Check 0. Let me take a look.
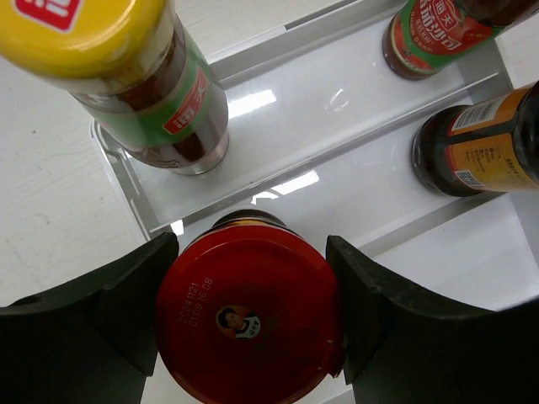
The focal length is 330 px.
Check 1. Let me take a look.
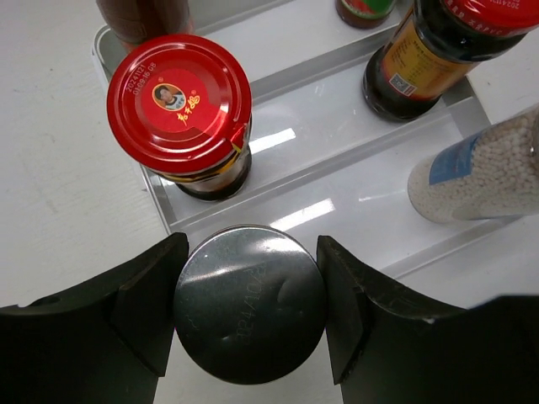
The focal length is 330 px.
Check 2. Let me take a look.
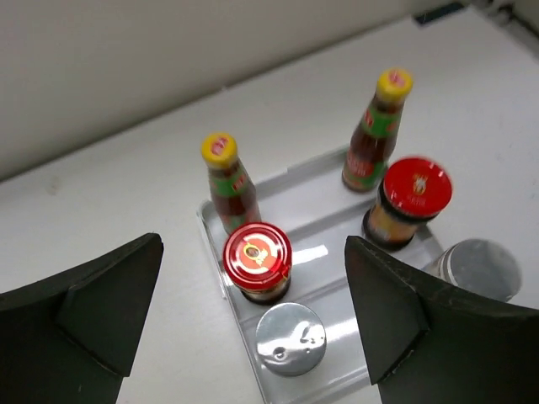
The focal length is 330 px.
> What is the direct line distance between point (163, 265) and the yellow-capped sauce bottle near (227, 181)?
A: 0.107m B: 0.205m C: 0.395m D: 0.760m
B
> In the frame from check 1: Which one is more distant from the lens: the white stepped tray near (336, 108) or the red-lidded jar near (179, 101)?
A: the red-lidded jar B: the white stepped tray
B
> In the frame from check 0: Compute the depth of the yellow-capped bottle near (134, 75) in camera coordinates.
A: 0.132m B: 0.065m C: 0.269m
B
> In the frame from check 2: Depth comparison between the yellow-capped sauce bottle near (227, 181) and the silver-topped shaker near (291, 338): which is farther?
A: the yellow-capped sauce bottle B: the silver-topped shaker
A
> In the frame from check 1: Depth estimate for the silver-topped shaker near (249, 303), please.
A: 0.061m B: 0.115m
B
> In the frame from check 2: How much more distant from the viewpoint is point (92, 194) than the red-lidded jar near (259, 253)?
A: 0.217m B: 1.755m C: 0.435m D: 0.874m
A
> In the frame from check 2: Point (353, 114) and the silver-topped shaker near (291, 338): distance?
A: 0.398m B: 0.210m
A
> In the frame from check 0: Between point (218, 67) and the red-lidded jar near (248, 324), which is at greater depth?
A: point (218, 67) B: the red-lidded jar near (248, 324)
A
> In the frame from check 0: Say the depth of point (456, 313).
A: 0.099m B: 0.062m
B
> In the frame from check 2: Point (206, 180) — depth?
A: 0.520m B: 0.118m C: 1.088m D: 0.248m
A
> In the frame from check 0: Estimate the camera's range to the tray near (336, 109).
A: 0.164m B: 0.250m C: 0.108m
B
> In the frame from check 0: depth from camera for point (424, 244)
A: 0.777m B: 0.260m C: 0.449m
B
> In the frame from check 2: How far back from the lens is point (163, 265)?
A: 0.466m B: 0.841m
A
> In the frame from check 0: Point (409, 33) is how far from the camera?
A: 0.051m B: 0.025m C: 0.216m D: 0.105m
C
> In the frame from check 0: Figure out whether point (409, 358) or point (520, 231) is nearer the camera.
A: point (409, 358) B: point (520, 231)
A
